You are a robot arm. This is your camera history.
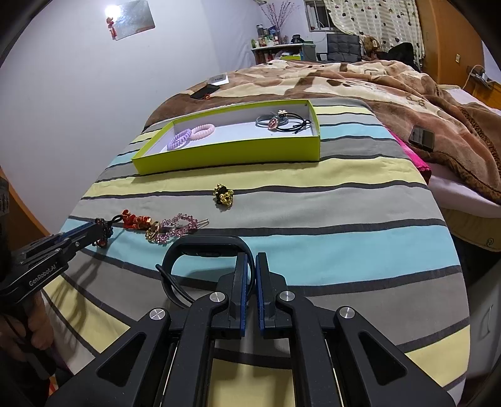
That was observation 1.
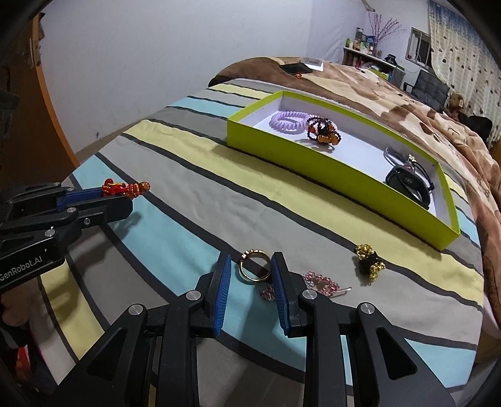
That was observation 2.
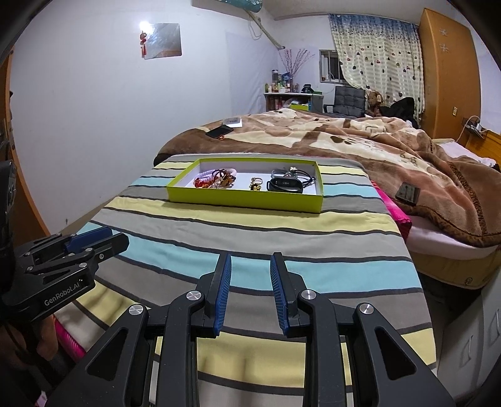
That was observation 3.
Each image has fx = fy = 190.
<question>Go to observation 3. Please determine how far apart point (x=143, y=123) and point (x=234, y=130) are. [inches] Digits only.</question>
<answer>36.1</answer>
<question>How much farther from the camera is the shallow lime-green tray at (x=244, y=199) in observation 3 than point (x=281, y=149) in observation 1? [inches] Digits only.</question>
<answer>4.1</answer>
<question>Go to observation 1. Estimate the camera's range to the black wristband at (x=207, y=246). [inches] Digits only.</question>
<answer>4.9</answer>
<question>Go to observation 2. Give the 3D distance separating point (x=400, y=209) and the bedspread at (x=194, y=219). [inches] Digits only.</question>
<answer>7.2</answer>
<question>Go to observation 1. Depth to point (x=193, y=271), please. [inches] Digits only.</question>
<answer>5.9</answer>
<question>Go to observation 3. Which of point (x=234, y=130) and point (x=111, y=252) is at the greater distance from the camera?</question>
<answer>point (x=234, y=130)</answer>
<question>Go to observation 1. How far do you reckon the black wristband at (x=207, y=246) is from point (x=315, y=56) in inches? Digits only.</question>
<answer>108.5</answer>
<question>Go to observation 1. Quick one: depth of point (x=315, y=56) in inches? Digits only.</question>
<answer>70.0</answer>
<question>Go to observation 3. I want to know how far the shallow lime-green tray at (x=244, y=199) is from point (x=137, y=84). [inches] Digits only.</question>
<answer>63.3</answer>
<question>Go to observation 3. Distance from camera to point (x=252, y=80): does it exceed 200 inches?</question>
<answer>no</answer>
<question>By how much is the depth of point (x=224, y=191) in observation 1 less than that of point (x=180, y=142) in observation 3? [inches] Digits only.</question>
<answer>28.2</answer>
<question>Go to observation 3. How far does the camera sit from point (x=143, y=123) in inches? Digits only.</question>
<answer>52.8</answer>
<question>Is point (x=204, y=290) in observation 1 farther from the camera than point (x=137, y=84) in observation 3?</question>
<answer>no</answer>
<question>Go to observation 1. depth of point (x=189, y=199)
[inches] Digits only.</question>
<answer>8.4</answer>
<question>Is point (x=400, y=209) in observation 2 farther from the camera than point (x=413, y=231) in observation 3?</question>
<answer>no</answer>
